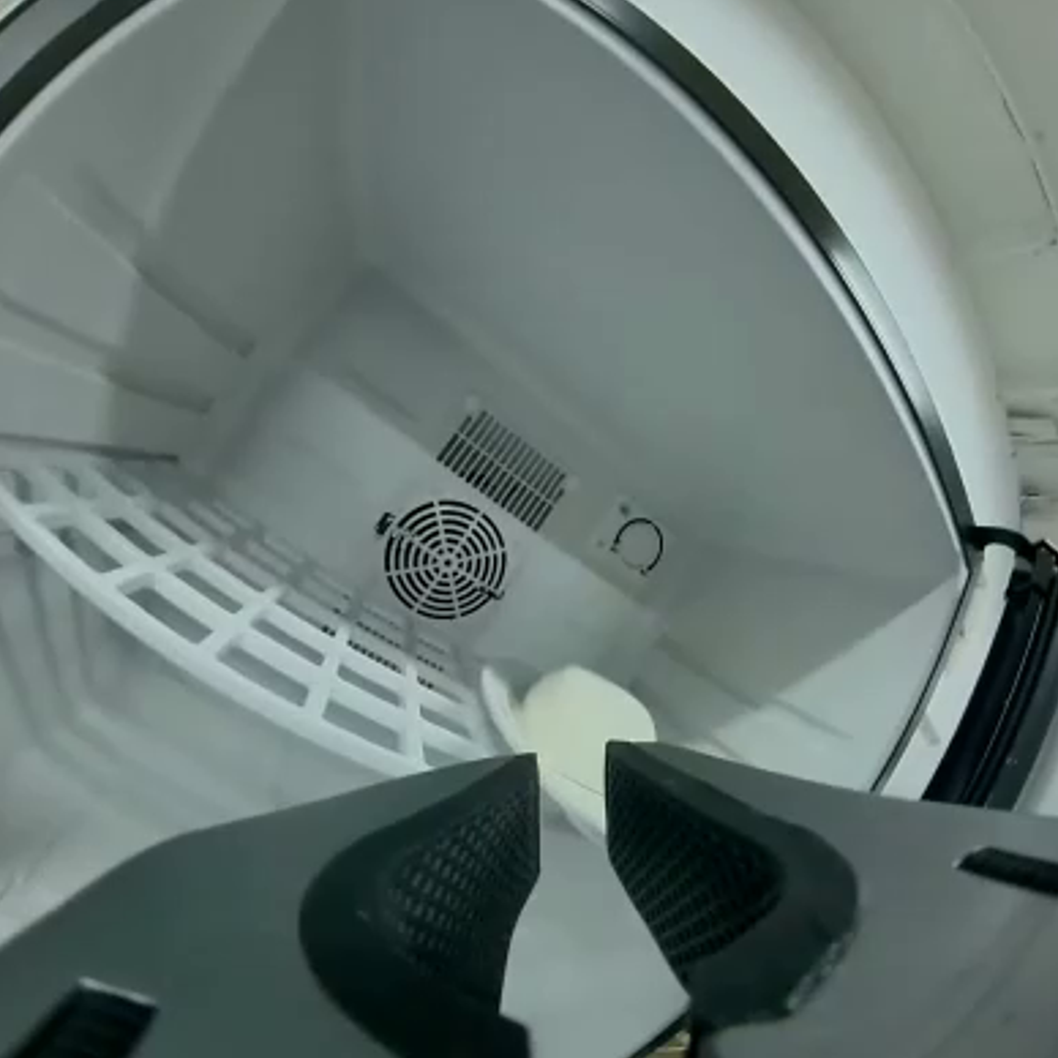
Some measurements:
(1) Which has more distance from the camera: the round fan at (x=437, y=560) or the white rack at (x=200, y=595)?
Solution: The round fan lies farther out.
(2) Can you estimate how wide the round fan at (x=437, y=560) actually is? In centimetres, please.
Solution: Roughly 8.2 cm.
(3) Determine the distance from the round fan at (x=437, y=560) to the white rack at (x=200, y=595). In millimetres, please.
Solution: The distance is about 153 mm.
